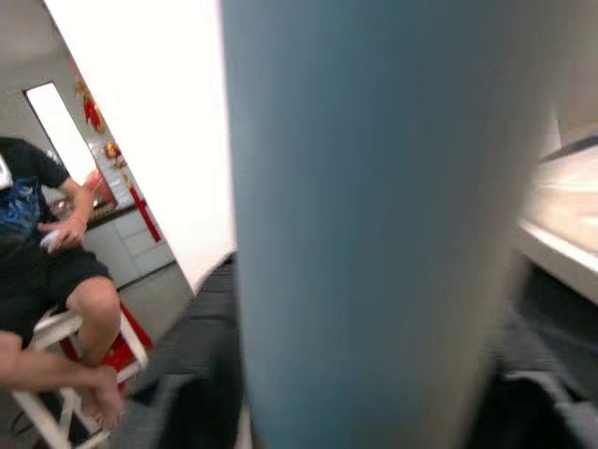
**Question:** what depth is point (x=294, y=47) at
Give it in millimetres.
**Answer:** 44mm

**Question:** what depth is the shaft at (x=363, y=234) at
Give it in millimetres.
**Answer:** 49mm

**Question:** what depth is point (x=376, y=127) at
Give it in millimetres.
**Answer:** 44mm

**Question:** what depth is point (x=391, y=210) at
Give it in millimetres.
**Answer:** 47mm

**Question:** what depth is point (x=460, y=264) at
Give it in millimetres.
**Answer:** 52mm

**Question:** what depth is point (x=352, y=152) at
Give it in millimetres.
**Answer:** 45mm

